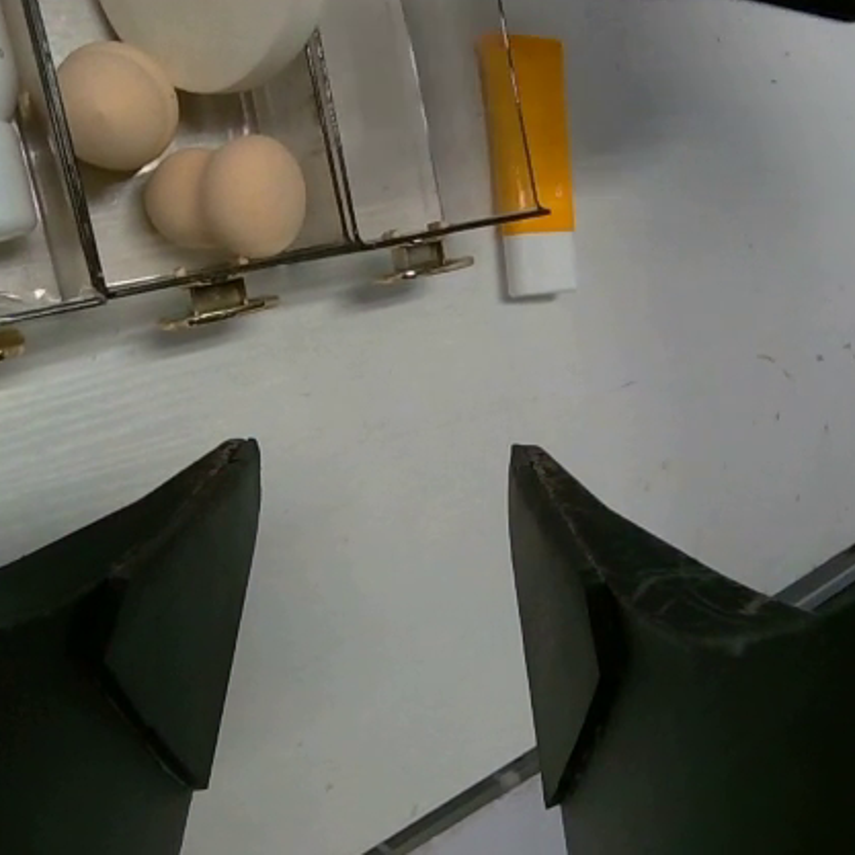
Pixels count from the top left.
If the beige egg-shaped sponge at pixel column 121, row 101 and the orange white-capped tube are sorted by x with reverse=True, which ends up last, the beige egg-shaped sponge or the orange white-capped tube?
the beige egg-shaped sponge
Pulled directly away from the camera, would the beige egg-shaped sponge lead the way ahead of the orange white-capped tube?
no
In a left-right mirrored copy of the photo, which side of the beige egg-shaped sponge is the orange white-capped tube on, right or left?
left
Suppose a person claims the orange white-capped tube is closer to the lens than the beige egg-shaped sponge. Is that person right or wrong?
wrong
